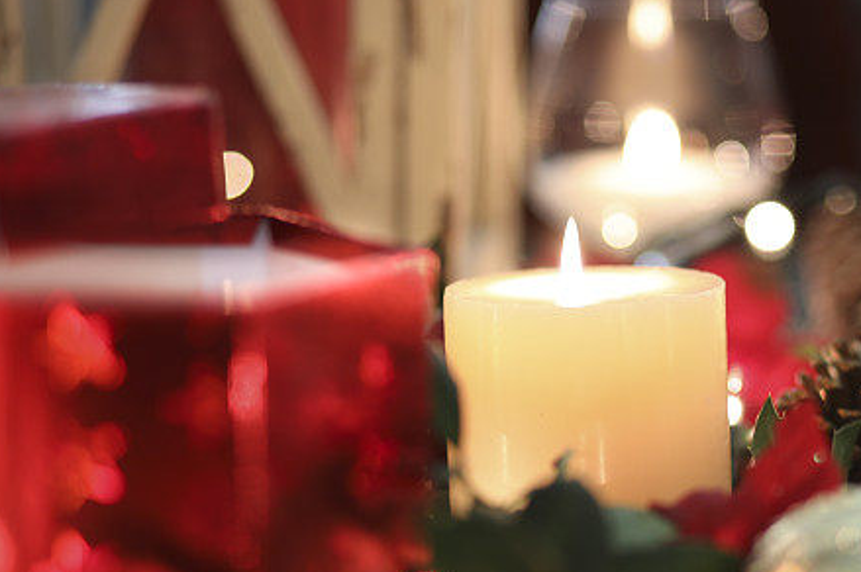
Q: Which object has the greater depth, the red wrapped present at (148,439) or the lit white candle at (591,381)?
Options: the red wrapped present | the lit white candle
A: the lit white candle
Q: Find the distance between pixel (99,445) and the camera.
Options: 24.6 in | 14.5 in
A: 24.6 in
Q: Could you figure out which of pixel (628,322) and pixel (171,508) is farther away?
Options: pixel (628,322) | pixel (171,508)
A: pixel (628,322)
Q: Give me the depth of pixel (330,537).
Options: 25.8 in | 94.8 in | 61.4 in | 39.8 in
A: 25.8 in
Q: Taking depth into account, what's the distance between the red wrapped present at (148,439) and the lit white candle at (591,381)?
Options: 10.9 in | 2.9 in | 5.6 in
A: 5.6 in
